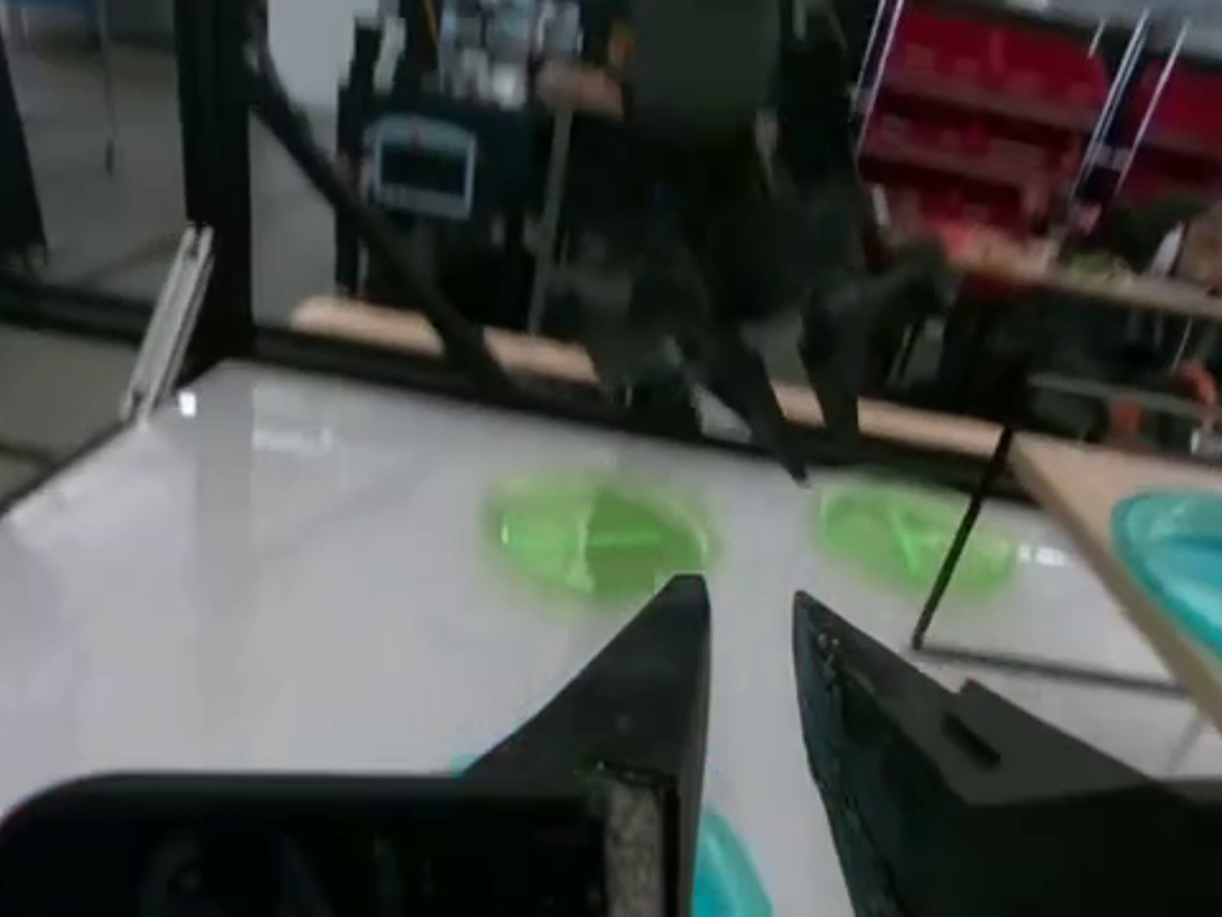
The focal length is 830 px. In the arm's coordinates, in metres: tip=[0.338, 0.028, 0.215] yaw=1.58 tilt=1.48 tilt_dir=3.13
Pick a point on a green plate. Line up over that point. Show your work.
Green plate: at (589, 533)
Where the gripper would land: below the image
Gap right in the image ≈ -0.017 m
Gap up in the image ≈ 0.360 m
Image right, in the arm's axes = (cos(yaw), sin(yaw)) = (cos(1.58), sin(1.58)) = (-0.009, 1.000)
Image up, in the arm's axes = (-sin(yaw), cos(yaw)) = (-1.000, -0.009)
Move = gap right · image right + gap up · image up = -0.017 · (-0.009, 1.000) + 0.360 · (-1.000, -0.009) = (-0.360, -0.020) m
Target = tip + move = (0.338, 0.028) + (-0.360, -0.020) = (-0.022, 0.008) m
Length of the move = √((-0.360)² + (-0.020)²) = 0.361 m
Already lined up (within 0.02 m)? 0.361 ≥ 0.02, so no
